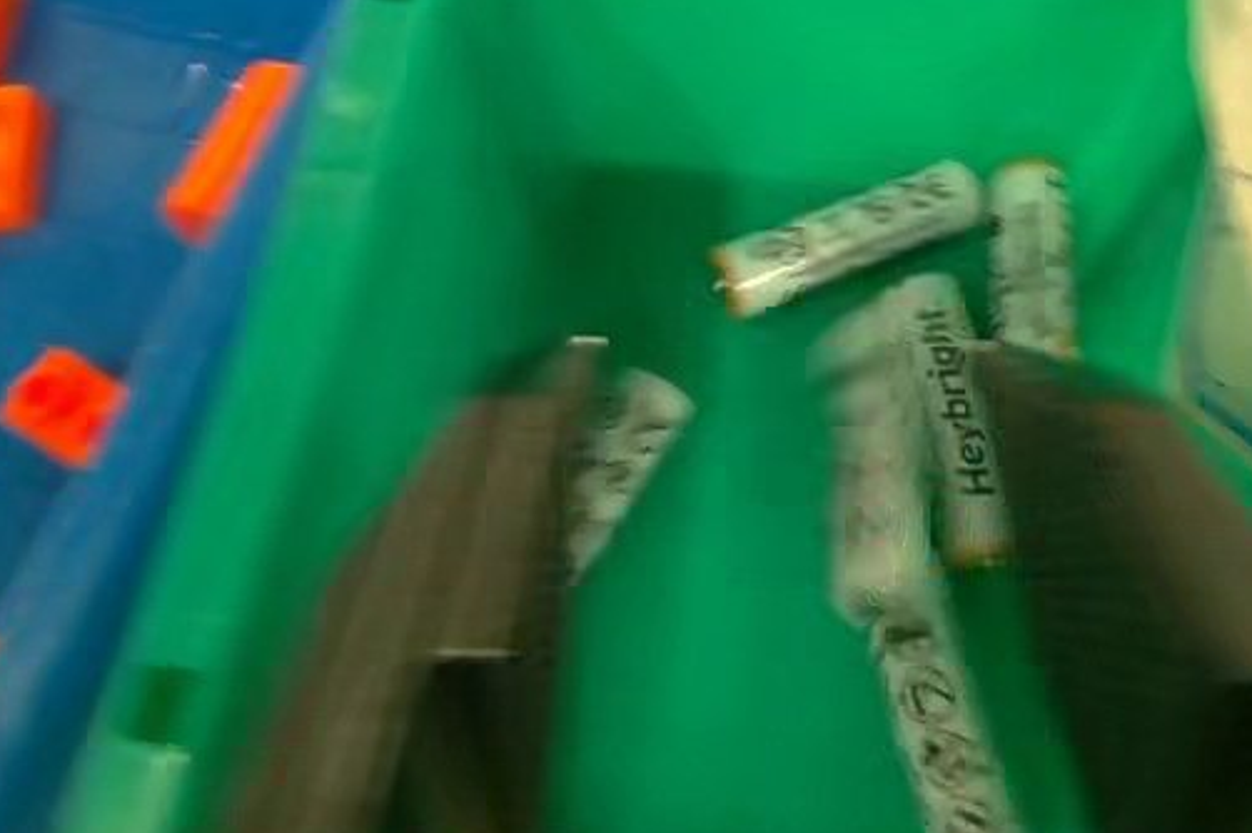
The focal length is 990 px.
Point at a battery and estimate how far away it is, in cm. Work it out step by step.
Position in the image: (931, 205)
Edge pixels: (721, 286), (980, 189)
Span in pixels = √((980 - 721)² + (286 - 189)²) = 277 px
Actual span ≈ 5.2 cm
Depth = focal length · actual span / span in pixels = 990 · 5.2 / 277 = 18.6 cm
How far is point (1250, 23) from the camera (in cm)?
11.1
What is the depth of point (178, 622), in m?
0.094
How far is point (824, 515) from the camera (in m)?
0.174
